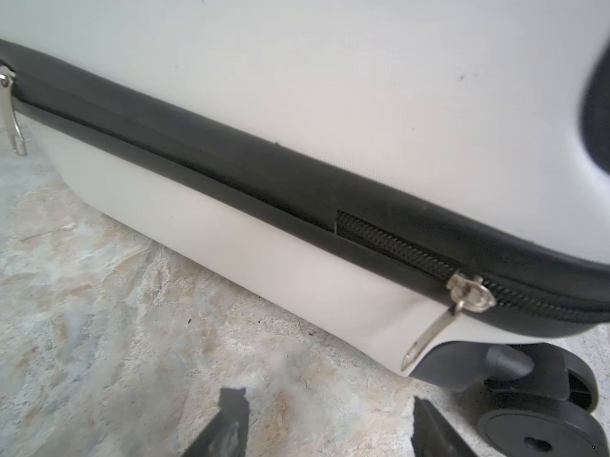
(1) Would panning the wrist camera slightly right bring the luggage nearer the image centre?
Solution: yes
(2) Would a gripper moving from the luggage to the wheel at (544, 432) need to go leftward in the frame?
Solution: no
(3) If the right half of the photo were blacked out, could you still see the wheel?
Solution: no
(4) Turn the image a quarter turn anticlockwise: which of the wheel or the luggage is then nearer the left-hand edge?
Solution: the luggage
